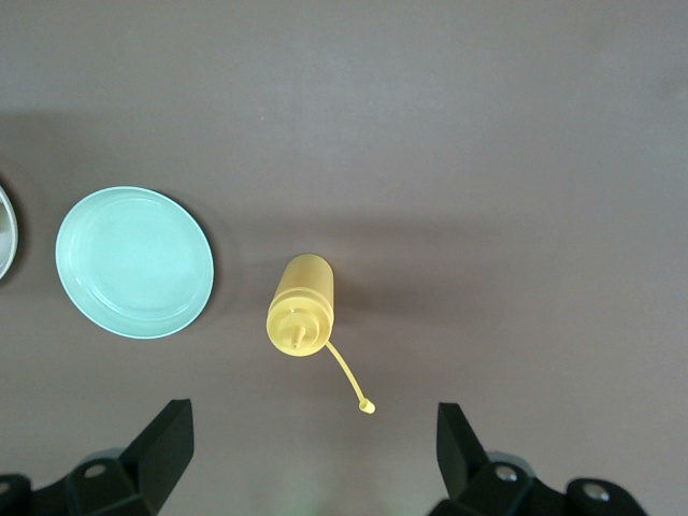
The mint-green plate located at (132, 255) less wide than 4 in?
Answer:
No.
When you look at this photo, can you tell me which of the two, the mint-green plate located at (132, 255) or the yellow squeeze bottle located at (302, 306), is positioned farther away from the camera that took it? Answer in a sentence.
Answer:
Between the mint-green plate located at (132, 255) and the yellow squeeze bottle located at (302, 306), the greater distance from the camera belongs to the mint-green plate.
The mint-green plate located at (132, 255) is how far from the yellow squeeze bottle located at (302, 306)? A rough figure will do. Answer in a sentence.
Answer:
From the yellow squeeze bottle located at (302, 306) to the mint-green plate located at (132, 255) it is 11 in.
